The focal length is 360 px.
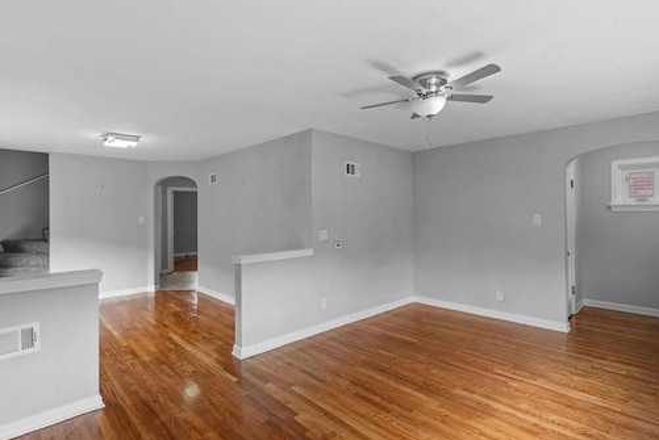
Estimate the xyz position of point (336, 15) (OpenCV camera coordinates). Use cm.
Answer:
(3, -103, 177)

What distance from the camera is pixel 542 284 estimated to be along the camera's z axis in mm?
4482

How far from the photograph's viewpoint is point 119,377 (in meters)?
3.14

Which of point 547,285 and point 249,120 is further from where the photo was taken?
point 547,285

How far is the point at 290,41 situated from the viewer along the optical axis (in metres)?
2.04

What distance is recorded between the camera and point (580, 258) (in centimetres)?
541

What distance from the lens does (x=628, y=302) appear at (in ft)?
16.8

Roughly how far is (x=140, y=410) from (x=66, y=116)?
9.42 feet

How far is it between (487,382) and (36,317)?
3487 millimetres

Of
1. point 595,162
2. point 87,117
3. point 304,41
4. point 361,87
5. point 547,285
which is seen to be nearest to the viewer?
point 304,41

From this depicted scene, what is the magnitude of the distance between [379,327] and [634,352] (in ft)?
8.58

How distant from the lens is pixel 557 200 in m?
4.33

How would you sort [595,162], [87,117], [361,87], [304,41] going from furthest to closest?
[595,162], [87,117], [361,87], [304,41]

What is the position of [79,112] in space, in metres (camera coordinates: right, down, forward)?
(-2.41, -1.04, 3.38)

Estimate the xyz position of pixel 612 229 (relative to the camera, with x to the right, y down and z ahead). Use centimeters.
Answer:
(412, 13, 522)

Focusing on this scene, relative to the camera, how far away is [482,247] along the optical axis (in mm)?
5017

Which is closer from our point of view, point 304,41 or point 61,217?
point 304,41

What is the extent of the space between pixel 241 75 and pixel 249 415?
245cm

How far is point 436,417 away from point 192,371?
215 cm

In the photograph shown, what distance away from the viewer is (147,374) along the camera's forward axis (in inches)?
126

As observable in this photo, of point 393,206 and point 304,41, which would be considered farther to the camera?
point 393,206

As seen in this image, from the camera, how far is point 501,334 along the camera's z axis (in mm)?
4253

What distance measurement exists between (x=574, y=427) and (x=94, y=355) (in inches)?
135
